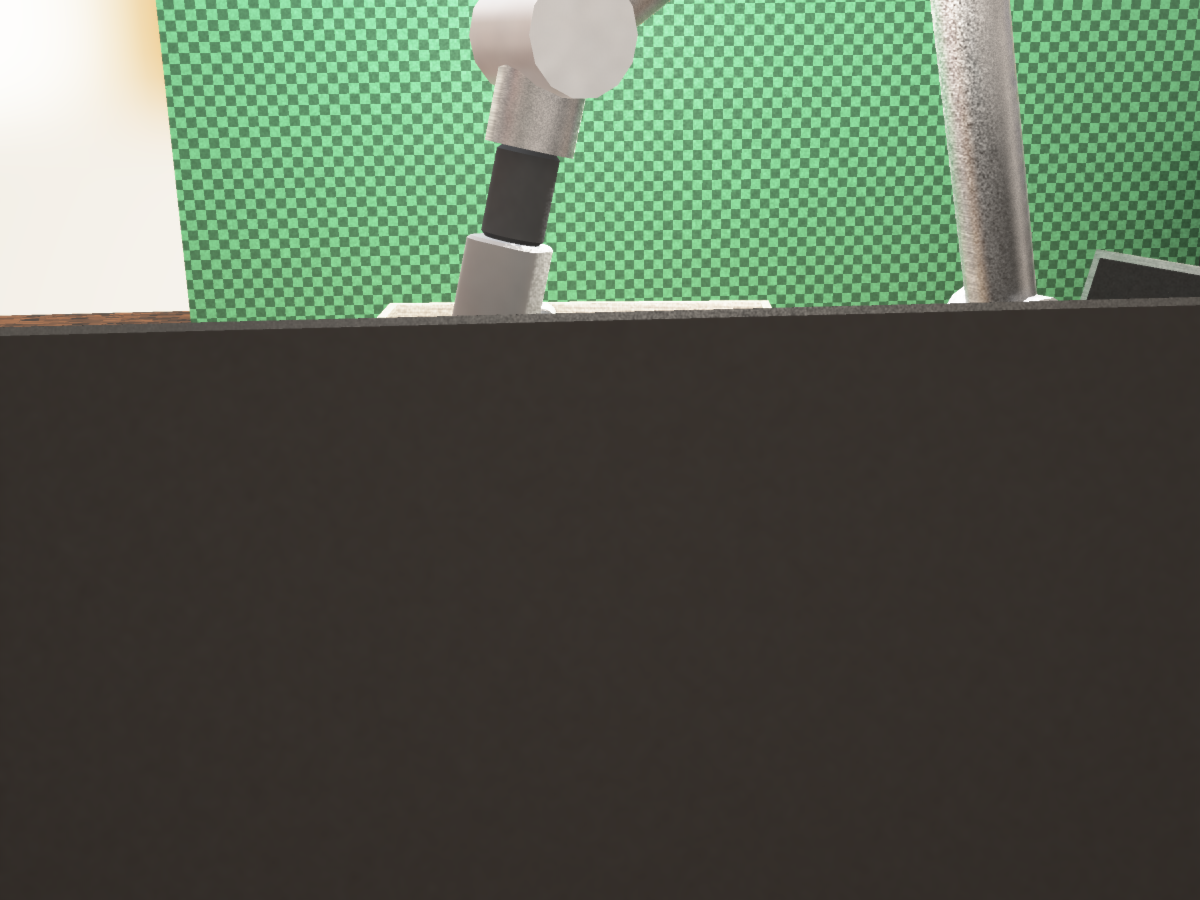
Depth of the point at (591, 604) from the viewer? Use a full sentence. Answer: The picture puts the point at (591, 604) at a depth of 26.3 inches.
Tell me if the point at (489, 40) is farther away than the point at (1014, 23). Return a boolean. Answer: false
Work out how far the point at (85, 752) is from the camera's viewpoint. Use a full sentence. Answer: By my estimate, the point at (85, 752) is 26.5 inches from the camera.
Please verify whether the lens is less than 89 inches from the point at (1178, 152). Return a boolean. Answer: true
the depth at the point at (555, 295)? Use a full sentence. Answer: The point at (555, 295) has a depth from the camera of 65.7 inches.
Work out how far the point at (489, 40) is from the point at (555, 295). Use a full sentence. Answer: A string stretched from the point at (489, 40) to the point at (555, 295) would measure 34.6 inches.
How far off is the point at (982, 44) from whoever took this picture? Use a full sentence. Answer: The z-distance from the camera to the point at (982, 44) is 38.1 inches.
